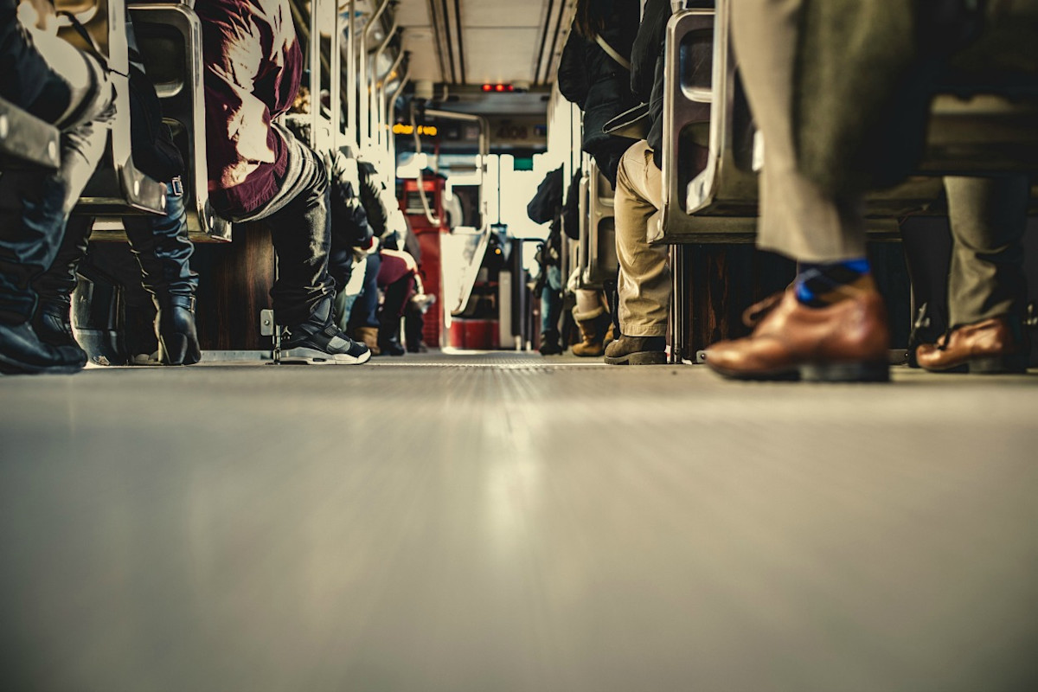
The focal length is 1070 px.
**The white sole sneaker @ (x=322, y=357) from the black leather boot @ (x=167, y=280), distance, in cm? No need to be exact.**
about 43 centimeters

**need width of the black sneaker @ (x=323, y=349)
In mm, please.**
about 92 millimeters

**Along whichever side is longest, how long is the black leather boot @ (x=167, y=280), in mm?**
about 379 millimeters

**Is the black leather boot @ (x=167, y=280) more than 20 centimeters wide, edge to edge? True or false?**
false

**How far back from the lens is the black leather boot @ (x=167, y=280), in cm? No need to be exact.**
about 239 centimeters

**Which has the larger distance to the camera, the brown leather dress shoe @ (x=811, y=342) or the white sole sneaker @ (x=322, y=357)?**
the white sole sneaker

